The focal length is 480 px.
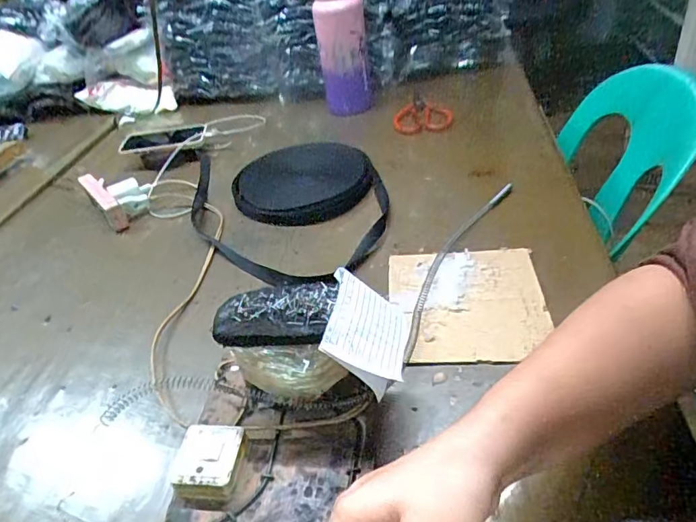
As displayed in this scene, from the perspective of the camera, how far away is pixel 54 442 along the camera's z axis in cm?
42.8

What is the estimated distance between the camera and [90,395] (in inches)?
18.19

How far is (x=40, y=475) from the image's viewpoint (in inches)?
16.00

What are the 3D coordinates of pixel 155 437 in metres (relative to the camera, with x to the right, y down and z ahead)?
(-0.167, 0.154, 0.418)

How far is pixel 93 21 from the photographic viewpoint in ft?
2.798

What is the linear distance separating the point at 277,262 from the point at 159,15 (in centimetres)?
53.3

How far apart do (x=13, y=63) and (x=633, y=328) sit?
1.102m

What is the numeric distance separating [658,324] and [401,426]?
0.680 feet

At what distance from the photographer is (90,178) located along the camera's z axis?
718mm

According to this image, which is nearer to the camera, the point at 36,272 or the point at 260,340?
the point at 260,340

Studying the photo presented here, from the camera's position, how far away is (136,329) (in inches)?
20.67

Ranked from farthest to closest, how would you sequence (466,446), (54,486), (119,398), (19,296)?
(19,296), (119,398), (54,486), (466,446)

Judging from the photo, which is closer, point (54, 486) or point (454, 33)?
point (54, 486)

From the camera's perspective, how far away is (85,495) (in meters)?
0.390

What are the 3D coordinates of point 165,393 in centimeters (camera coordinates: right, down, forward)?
(-17.1, 12.5, 45.2)

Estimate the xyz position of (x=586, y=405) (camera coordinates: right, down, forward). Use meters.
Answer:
(0.142, 0.086, 0.286)

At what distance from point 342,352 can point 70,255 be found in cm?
50.1

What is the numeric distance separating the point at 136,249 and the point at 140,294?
4.01 inches

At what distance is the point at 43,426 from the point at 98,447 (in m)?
0.069

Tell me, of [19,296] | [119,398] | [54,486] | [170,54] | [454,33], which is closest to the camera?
[54,486]

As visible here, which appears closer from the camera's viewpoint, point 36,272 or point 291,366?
point 291,366

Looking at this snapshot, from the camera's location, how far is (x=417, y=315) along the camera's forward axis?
0.497 meters

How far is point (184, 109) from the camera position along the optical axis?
997 millimetres
